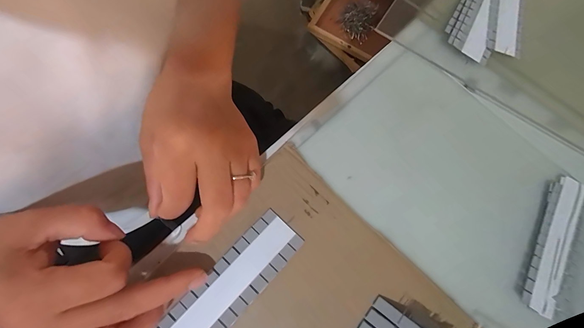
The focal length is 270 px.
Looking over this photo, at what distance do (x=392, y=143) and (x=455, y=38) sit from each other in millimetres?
118

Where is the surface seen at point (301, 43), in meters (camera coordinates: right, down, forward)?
(0.042, -0.536, 1.234)

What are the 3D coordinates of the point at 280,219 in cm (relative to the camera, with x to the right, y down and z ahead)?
(-0.9, 4.5, 22.4)

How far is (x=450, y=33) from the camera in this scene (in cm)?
27.8

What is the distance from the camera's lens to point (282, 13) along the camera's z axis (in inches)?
47.82

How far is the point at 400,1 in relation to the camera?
29.3 centimetres

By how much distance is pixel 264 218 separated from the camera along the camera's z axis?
22.4cm

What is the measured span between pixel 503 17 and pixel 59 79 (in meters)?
0.388

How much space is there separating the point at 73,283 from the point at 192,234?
0.068 m

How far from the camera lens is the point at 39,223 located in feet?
0.541

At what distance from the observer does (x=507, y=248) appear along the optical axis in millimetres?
250

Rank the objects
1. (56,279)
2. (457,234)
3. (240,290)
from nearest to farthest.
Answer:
(56,279)
(240,290)
(457,234)

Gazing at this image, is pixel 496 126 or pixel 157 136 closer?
pixel 157 136

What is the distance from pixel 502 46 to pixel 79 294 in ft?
1.312

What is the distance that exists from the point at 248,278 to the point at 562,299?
261 millimetres

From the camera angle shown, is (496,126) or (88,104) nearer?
(88,104)

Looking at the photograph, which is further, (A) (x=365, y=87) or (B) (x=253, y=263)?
(A) (x=365, y=87)

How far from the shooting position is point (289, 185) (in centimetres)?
23.5

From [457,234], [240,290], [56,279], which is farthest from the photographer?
[457,234]

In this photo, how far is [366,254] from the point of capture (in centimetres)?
22.3

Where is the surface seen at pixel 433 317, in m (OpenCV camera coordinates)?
(0.112, 0.122, 0.215)

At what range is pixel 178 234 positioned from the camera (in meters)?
0.225

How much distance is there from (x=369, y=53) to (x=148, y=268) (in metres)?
0.979
